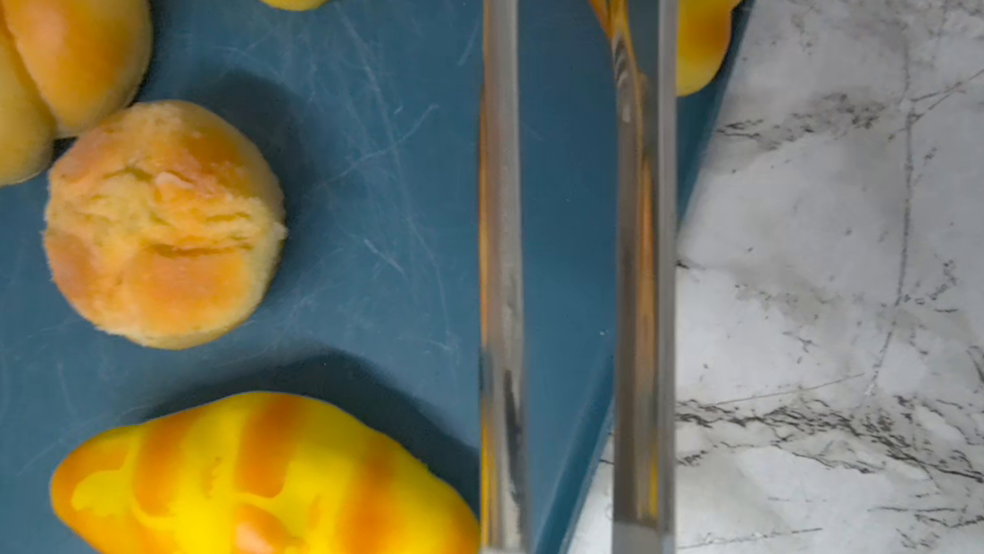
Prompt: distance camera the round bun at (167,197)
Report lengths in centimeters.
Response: 16.5 centimeters

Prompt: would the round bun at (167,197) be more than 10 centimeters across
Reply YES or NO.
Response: NO

